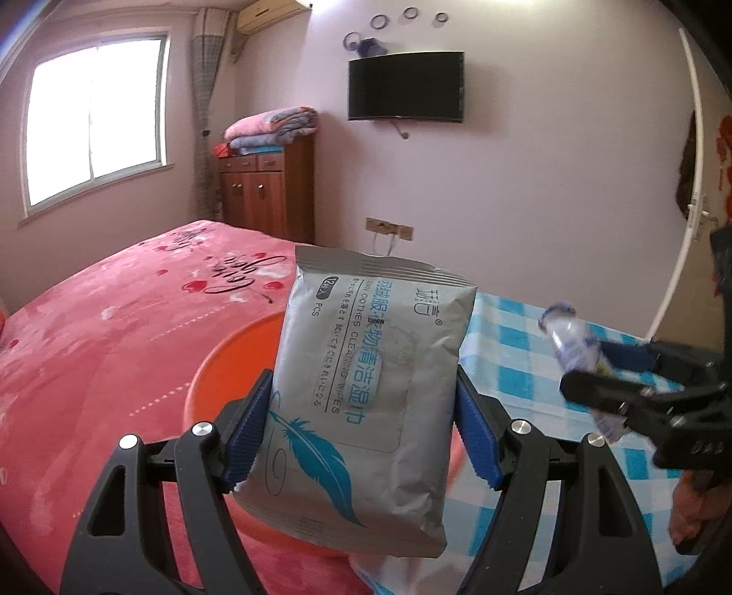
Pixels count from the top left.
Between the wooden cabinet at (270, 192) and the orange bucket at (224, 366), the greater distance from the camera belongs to the wooden cabinet.
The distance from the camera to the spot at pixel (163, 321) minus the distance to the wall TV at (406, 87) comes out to -0.608 metres.
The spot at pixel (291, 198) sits 1.837 metres from the camera.
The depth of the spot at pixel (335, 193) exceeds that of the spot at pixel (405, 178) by 0.330 metres.
